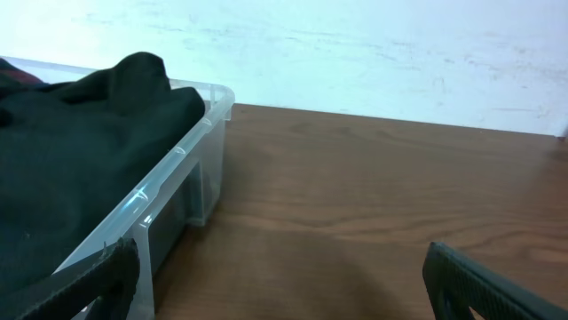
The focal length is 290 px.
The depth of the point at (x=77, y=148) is 19.6 cm.
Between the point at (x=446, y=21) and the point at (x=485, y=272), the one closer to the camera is the point at (x=485, y=272).
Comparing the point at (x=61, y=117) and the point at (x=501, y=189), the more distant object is the point at (x=501, y=189).
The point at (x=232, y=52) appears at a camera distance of 56.3 cm.
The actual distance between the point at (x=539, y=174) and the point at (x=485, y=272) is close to 54.3 cm.
